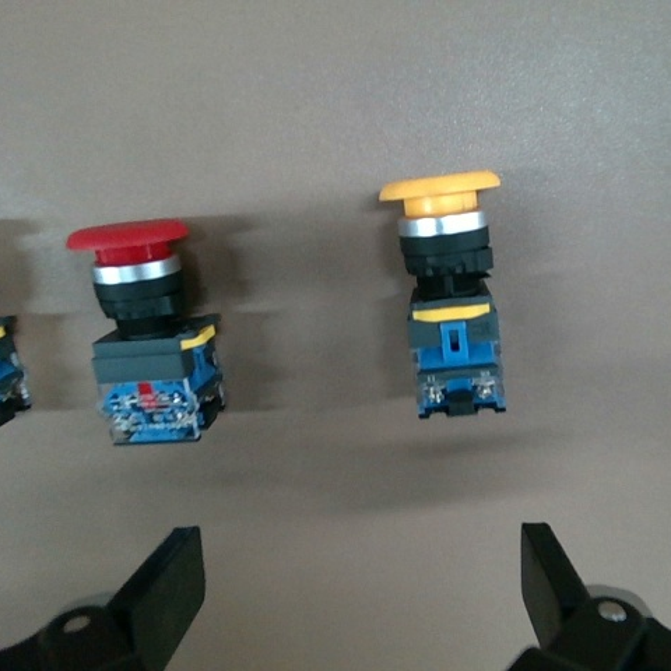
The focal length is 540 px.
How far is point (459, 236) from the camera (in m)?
0.172
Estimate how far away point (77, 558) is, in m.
0.243
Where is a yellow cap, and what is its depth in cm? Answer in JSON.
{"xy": [448, 195], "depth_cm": 17.0}
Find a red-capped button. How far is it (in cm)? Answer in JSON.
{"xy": [129, 243], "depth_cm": 17.4}
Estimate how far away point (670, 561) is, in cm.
22.8
